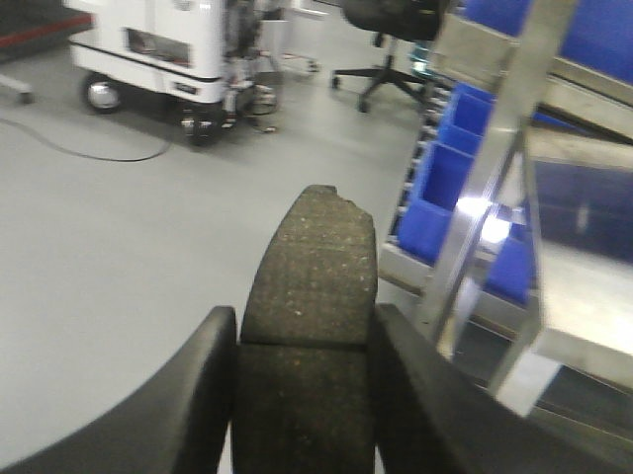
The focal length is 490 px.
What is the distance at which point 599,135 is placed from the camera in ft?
2.816

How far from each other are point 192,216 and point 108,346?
60.4cm

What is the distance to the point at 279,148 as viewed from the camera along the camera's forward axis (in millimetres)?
2270

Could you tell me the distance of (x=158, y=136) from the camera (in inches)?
86.85

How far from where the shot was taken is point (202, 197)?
1885mm

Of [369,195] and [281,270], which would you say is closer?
[281,270]

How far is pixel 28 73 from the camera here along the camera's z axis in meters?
2.535

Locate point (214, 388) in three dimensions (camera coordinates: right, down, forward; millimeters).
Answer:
(-17, 32, 92)

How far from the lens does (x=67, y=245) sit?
1575mm

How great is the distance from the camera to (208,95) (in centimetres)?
200.2

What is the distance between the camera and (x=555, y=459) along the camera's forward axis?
3.09 inches

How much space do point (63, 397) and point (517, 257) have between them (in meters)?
1.100

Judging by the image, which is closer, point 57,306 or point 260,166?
point 57,306

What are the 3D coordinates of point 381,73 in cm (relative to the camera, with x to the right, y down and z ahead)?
(44.4, -82.0, 281.2)

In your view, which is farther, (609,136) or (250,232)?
(250,232)

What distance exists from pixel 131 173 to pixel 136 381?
97.2 cm

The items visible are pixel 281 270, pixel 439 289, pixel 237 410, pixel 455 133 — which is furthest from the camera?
pixel 455 133

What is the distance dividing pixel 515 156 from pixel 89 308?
1.163 m

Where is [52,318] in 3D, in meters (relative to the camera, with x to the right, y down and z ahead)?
(-0.682, 0.280, 1.338)

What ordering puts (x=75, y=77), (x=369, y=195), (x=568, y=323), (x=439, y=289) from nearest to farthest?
1. (x=568, y=323)
2. (x=439, y=289)
3. (x=369, y=195)
4. (x=75, y=77)

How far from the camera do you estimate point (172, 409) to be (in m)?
0.075

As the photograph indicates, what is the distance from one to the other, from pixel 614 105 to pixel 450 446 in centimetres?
93.0

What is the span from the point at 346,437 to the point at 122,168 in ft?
6.599
